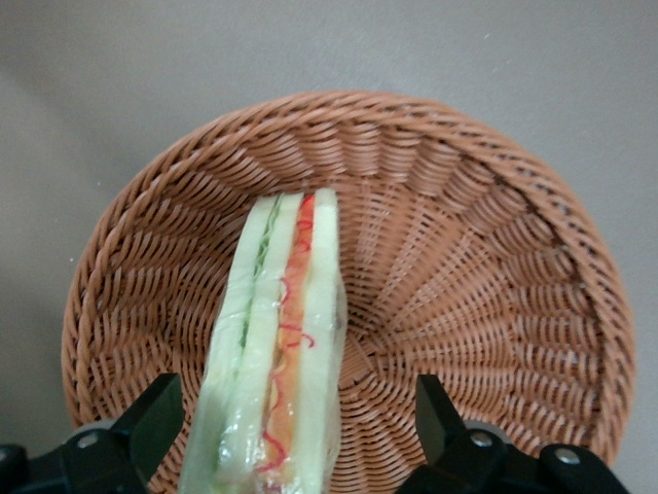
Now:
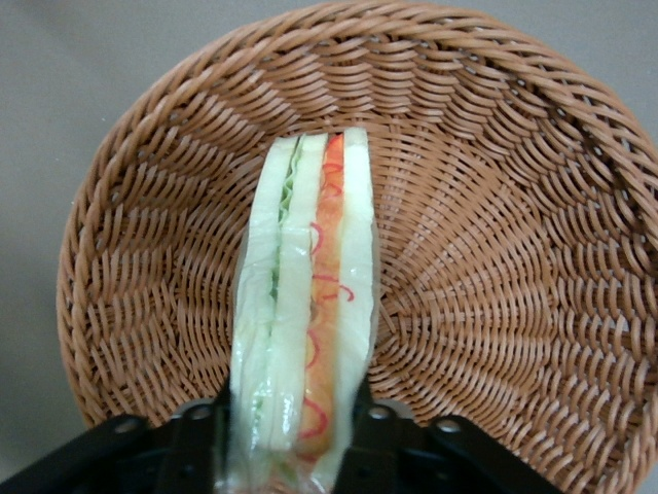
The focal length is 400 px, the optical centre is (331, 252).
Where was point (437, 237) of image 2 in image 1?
[406, 284]
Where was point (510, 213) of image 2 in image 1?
[471, 260]
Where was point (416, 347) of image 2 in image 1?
[393, 382]
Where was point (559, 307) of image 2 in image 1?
[519, 340]
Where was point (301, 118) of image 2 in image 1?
[281, 181]
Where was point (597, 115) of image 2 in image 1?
[536, 185]
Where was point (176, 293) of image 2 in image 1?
[171, 341]
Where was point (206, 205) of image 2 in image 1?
[196, 260]
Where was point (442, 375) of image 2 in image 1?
hidden
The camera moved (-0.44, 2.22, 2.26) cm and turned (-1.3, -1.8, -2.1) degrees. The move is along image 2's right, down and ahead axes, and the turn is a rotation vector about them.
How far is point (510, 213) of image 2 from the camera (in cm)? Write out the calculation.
Match in image 1: (471, 260)
Lens distortion: small
Corrected for the turn = (471, 260) rotated by (1.3, 1.8, 2.1) degrees = (485, 256)
Disparity in y = 256 - 213 = 43 px
Pixels from centre = 256 - 252 = 4 px
Depth = (focal length * move down - pixels from centre * move ahead) / disparity = (400 * 2.22 - 4 * 2.26) / 43 = (888 - 9.04) / 43 = 878.96 / 43 = 20.4 cm
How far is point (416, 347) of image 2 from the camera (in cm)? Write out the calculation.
Match in image 1: (393, 382)
Lens distortion: small
Corrected for the turn = (393, 382) rotated by (1.3, 1.8, 2.1) degrees = (401, 375)
Disparity in y = 375 - 347 = 28 px
Pixels from centre = 375 - 252 = 123 px
Depth = (focal length * move down - pixels from centre * move ahead) / disparity = (400 * 2.22 - 123 * 2.26) / 28 = (888 - 277.98) / 28 = 610.02 / 28 = 21.8 cm
